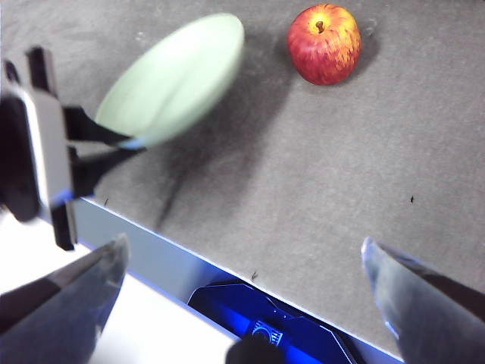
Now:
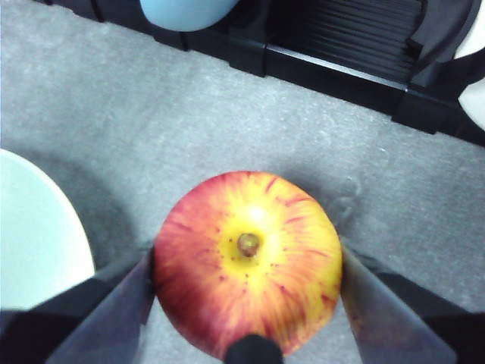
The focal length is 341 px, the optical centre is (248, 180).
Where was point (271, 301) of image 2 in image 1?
[328, 30]
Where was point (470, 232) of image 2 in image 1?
[427, 30]
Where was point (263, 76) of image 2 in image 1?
out of view
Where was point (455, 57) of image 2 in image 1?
out of view
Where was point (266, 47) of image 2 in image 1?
out of view
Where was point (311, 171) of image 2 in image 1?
hidden
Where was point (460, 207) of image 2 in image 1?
[423, 21]
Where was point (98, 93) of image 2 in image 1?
[245, 11]
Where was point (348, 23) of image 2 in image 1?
out of view
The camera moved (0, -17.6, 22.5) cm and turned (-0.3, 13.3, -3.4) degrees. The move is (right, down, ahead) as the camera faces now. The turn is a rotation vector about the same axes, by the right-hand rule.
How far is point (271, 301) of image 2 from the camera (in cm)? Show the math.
In image 1: (328, 30)
Lens distortion: small
With the camera's turn undone = (328, 30) rotated by (0.3, -13.3, 3.4) degrees = (256, 35)
Parallax in y = 35 - 301 = -266 px
Pixels from centre = 35 - 180 = -145 px
Depth = (focal length * move down - pixels from centre * move ahead) / parallax = (341 * (-17.6) - (-145) * 22.5) / (-266) = (-6001.6 - (-3262.5)) / (-266) = -2739.1 / (-266) = 10.3 cm
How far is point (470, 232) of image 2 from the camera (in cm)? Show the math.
In image 1: (427, 30)
Lens distortion: small
With the camera's turn undone = (427, 30) rotated by (0.3, -13.3, 3.4) degrees = (343, 49)
Parallax in y = 49 - 232 = -183 px
Pixels from centre = 49 - 180 = -131 px
Depth = (focal length * move down - pixels from centre * move ahead) / parallax = (341 * (-17.6) - (-131) * 22.5) / (-183) = (-6001.6 - (-2947.5)) / (-183) = -3054.1 / (-183) = 16.7 cm
